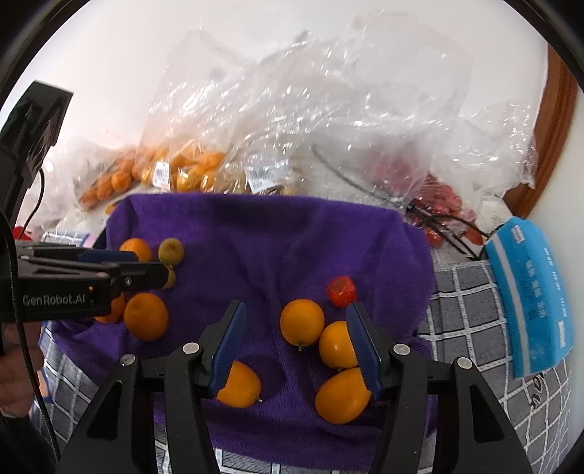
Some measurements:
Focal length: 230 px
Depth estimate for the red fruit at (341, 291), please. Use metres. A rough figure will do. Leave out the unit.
0.16

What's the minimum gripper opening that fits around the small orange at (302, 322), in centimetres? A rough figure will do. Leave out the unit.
3

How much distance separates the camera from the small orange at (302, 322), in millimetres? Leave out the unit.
143

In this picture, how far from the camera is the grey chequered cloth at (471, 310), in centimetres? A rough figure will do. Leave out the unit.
16

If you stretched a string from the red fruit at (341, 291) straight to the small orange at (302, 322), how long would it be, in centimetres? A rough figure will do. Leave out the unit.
4

